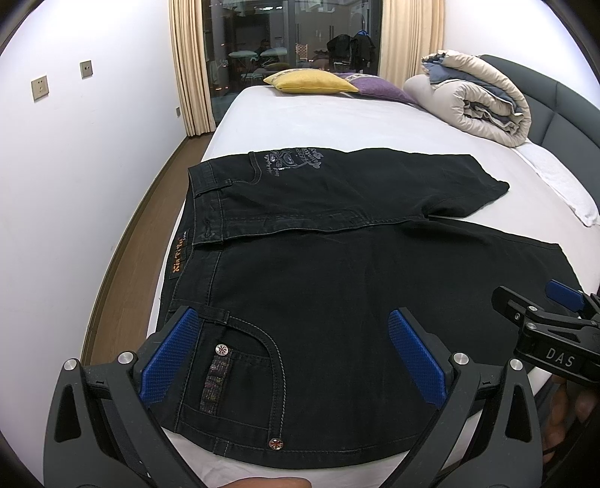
[request] What's the z-distance of pixel <335, 407> from the camera? (Unit: mm) A rough figure will do.
[reply] 144 mm or so.
[request] What's the z-distance of the bed at <338, 123> from the camera? (Unit: mm) A rough figure will do.
[reply] 638 mm or so.
[request] What's the z-distance of pixel <443, 270> from the camera? (Unit: mm) A rough figure will do.
[reply] 235 mm or so.
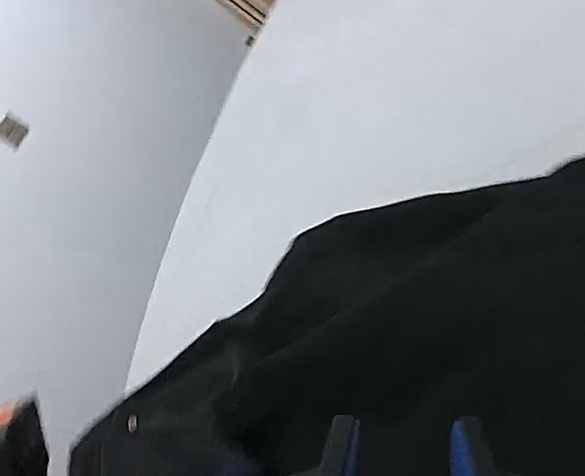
[request] What's the z-distance of the pants at <527, 319> from the camera? (Unit: mm) A rough figure will do.
[reply] 192 mm or so.
[request] What's the z-distance of pixel <267, 179> from the camera? (Unit: mm) A rough figure will do.
[reply] 582 mm or so.
[request] What's the z-distance of pixel <167, 195> from the camera? (Unit: mm) A rough figure will do.
[reply] 1840 mm or so.
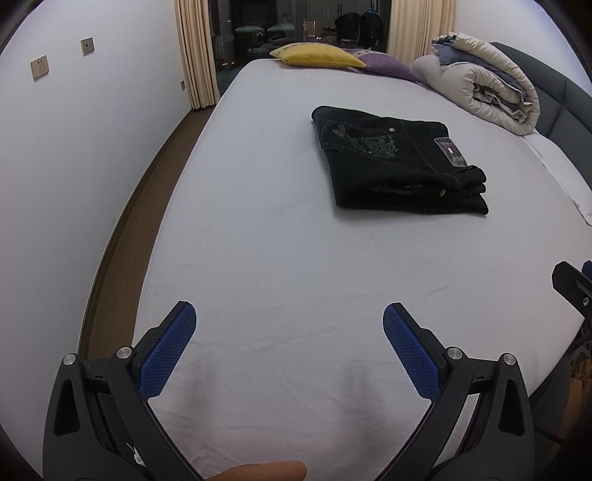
[request] What's the z-distance of the white bed sheet at <278, 258> from the camera? (Unit: mm) A rough figure will do.
[reply] 218 mm or so.
[request] What's the z-distance of pixel <310, 231> from the camera? (Unit: mm) A rough figure will do.
[reply] 239 mm or so.
[request] What's the z-distance of pixel <377, 352> from the camera? (Unit: mm) A rough figure will do.
[reply] 158 mm or so.
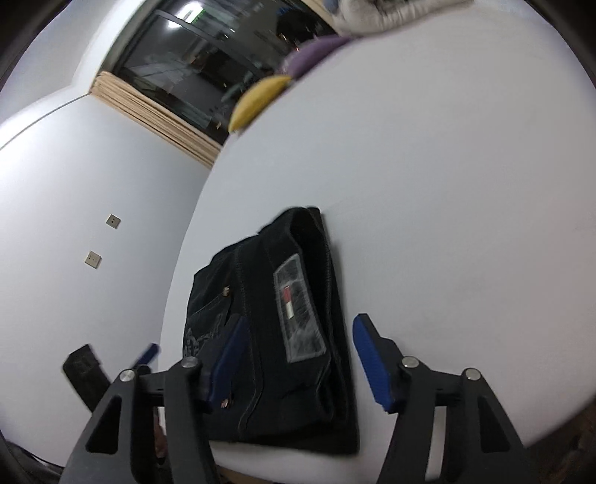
[request] What's the z-distance of the pants at <268, 335> from the camera? (Unit: mm) A rough figure will do.
[reply] 193 mm or so.
[request] What's the z-distance of pixel <377, 348> from the camera? (Unit: mm) A rough figure will do.
[reply] 89 mm or so.
[request] What's the z-distance of pixel <162, 165> from the camera? (Unit: mm) A rough figure will do.
[reply] 1980 mm or so.
